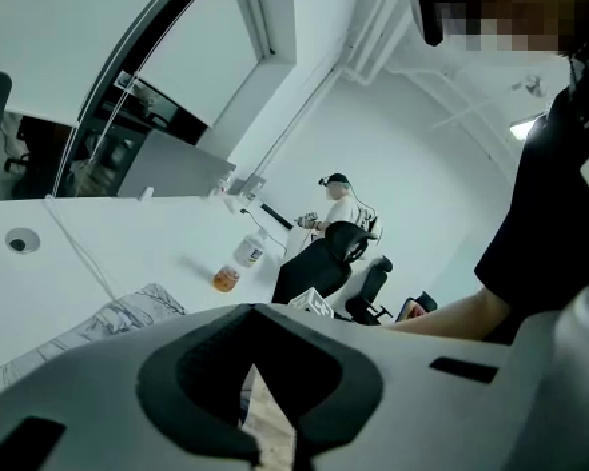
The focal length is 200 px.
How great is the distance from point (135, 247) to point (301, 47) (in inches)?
52.36

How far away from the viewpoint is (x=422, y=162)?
97.52 inches

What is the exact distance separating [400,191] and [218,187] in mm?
2399

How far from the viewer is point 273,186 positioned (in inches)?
98.36

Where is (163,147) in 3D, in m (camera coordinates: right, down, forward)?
(-0.391, -0.265, 0.488)

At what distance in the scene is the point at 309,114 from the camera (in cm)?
216.9

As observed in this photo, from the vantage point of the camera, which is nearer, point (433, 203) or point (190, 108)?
point (190, 108)

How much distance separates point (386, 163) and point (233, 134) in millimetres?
2107

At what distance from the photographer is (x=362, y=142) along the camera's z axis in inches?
94.44

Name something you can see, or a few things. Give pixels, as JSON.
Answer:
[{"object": "person", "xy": [342, 212]}]

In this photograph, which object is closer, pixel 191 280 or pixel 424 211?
pixel 191 280

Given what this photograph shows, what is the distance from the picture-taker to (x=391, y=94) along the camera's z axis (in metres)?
2.26

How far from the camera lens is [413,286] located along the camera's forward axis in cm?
288.5

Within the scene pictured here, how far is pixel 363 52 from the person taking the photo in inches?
63.68

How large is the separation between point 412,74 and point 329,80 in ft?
3.87

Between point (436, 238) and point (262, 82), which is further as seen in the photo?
point (436, 238)

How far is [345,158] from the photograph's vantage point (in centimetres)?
244.2

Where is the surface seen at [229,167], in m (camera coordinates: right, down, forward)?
(-0.370, -0.392, 1.068)
